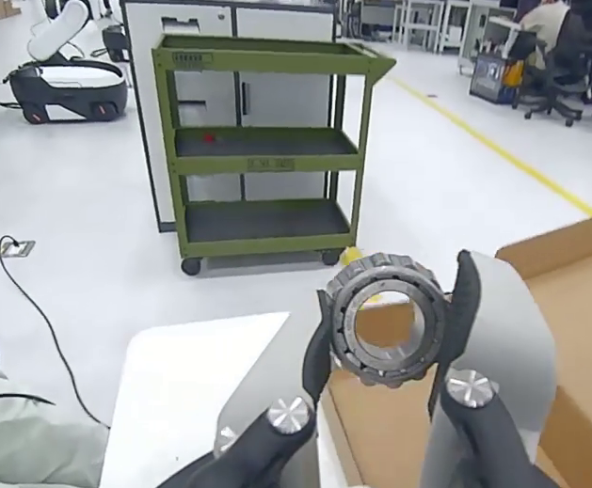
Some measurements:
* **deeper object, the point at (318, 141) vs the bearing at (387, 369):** The point at (318, 141).
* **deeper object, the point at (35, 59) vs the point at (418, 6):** The point at (418, 6).
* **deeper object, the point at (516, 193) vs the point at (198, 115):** The point at (516, 193).
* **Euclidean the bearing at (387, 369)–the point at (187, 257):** 5.2 ft.
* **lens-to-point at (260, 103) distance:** 5.8 ft.
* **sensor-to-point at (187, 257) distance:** 5.4 ft.
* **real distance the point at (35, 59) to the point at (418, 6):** 13.3 ft.
